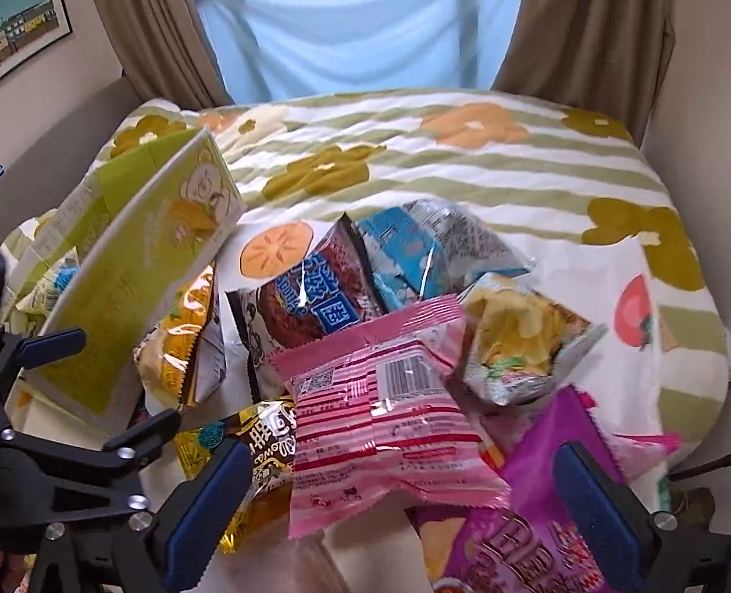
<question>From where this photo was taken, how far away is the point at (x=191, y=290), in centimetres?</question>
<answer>It's roughly 23.2 cm from the lens.</answer>
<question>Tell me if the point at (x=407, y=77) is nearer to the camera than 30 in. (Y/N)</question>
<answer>N.</answer>
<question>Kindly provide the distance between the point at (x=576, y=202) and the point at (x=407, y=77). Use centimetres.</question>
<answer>Roughly 98.1 cm.</answer>
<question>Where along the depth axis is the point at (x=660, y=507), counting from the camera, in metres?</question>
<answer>That's 0.109 m.</answer>
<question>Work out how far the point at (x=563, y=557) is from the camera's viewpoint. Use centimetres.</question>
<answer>Roughly 10.1 cm.</answer>
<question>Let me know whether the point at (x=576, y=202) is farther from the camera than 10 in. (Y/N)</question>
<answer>Y.</answer>
